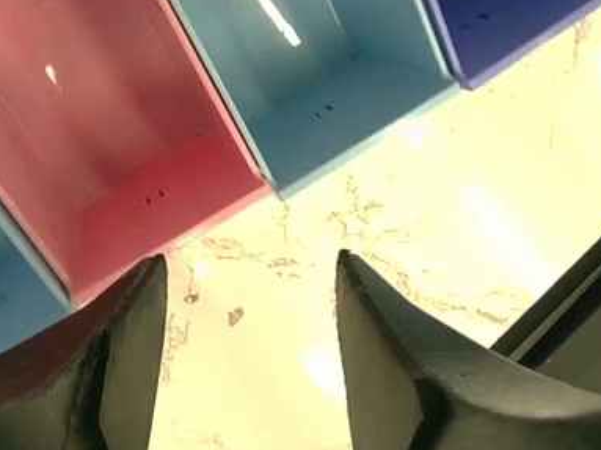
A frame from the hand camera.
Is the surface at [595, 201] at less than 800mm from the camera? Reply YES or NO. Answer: YES
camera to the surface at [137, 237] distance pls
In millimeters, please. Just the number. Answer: 211
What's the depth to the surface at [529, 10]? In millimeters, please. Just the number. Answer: 236
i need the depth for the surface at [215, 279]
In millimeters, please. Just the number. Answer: 296
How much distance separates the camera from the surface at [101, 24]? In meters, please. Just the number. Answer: 0.234
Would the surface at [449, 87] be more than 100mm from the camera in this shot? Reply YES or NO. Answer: YES
